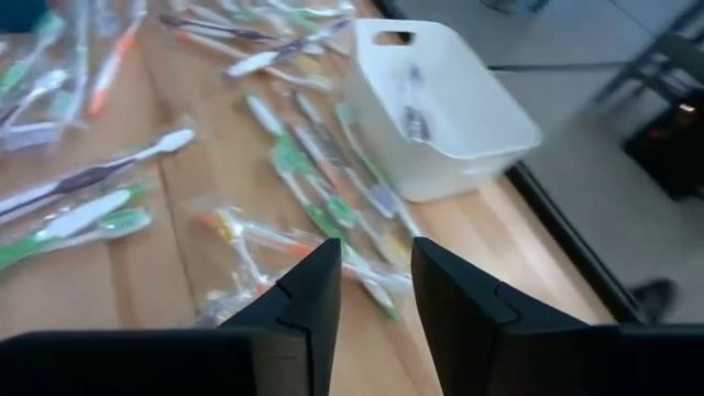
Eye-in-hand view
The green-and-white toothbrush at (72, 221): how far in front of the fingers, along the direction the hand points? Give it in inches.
About 4.8 in.
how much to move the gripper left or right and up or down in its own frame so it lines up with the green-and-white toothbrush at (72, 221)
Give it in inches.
Left 7.8 in / down 1.8 in.
